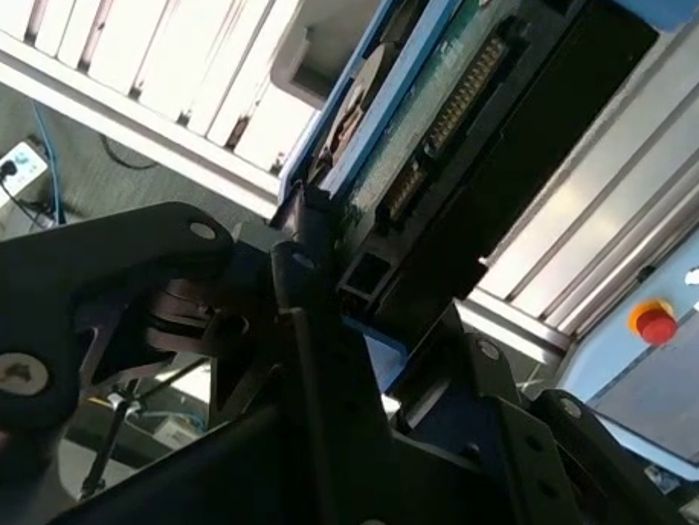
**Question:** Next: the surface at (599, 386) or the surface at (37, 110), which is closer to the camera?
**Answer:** The surface at (599, 386).

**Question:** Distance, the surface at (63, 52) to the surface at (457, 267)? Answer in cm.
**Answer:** 42.1 centimeters.

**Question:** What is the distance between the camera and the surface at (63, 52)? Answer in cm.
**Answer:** 43.7 centimeters.

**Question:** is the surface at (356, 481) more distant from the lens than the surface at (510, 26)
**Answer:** Nope.

